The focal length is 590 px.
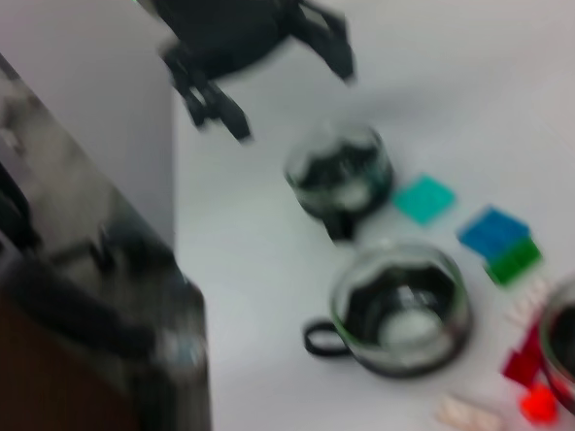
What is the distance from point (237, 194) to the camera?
1.763ft

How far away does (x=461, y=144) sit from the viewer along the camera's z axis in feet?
1.525

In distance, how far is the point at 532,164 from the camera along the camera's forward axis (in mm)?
420

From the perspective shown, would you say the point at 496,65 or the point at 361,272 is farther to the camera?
the point at 496,65

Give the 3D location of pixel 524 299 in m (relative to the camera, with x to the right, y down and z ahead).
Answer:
(0.137, 0.049, 0.343)

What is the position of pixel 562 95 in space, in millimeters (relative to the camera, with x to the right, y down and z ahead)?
(212, -92, 457)

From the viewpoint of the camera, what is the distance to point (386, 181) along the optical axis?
44.3 centimetres

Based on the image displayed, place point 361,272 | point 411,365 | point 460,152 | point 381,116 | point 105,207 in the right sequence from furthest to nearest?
point 105,207, point 381,116, point 460,152, point 361,272, point 411,365

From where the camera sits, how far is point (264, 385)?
1.238 ft

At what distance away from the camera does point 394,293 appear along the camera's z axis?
376 mm

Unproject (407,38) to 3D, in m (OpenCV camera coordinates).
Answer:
(0.123, -0.182, 0.609)

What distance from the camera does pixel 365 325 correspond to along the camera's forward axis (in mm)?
368

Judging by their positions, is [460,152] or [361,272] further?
[460,152]

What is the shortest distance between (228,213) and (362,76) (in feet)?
0.659

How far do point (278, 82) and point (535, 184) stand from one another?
332mm

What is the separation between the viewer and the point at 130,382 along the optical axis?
1.168m

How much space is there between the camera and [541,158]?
16.56 inches

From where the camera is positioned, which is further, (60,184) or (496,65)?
(60,184)

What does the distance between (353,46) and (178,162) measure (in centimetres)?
22.7

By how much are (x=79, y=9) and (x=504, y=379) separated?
2.275 ft

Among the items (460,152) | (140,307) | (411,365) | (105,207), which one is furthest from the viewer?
(105,207)

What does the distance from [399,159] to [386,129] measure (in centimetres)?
4.7

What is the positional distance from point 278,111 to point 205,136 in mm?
85
